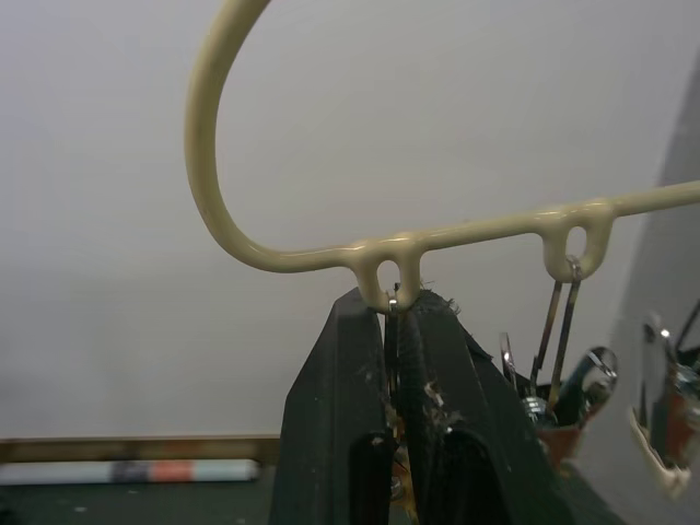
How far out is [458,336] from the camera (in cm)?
7.5

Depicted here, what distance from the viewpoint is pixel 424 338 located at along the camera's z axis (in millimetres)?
74

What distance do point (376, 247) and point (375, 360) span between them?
2.4cm

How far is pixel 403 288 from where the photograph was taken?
84mm

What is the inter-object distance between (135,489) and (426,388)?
1.111m

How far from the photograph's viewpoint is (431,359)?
2.74 inches

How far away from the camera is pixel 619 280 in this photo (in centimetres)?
81.0

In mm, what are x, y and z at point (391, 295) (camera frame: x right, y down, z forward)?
(9, 7, 88)

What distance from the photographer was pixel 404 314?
0.083 meters

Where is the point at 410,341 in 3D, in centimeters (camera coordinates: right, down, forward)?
(1.1, 1.5, 7.7)

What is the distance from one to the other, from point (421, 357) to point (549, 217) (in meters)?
0.040

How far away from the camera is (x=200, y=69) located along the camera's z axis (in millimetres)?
65

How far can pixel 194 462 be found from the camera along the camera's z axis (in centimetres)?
96.9

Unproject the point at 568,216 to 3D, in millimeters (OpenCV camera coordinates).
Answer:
(43, -9, 84)

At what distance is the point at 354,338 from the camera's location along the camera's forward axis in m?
0.076
